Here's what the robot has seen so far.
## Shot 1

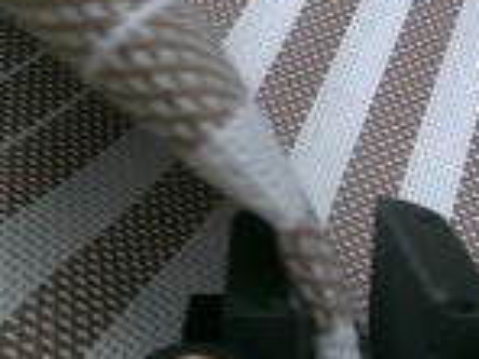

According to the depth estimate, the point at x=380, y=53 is 0.16 m from the camera.
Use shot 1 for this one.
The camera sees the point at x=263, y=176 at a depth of 0.08 m.
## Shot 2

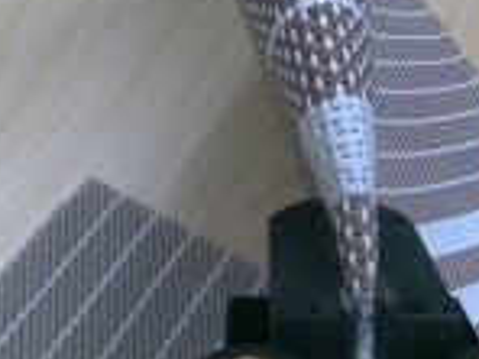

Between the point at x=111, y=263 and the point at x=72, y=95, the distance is 0.07 m.
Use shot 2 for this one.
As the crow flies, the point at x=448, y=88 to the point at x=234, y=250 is 0.11 m.
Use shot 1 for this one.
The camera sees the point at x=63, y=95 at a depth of 0.12 m.
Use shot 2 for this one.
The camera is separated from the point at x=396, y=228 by 0.11 m.
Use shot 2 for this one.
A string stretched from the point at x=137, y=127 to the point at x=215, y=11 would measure 0.07 m.
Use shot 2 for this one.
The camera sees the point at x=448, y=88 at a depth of 0.26 m.
